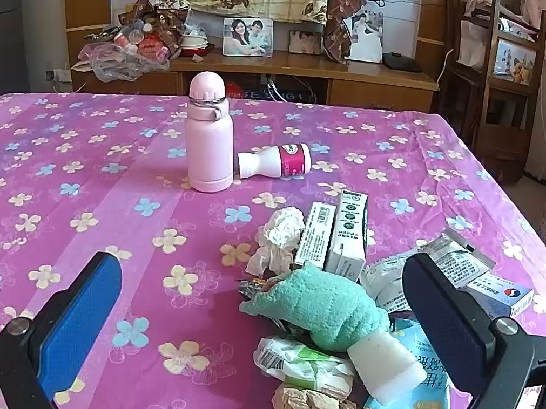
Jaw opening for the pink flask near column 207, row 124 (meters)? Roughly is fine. 0.07 metres.
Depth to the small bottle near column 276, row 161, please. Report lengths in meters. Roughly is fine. 0.50 metres.
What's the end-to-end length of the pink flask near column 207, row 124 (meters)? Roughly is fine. 0.17 metres.
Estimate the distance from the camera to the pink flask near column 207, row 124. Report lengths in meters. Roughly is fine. 0.43 metres.
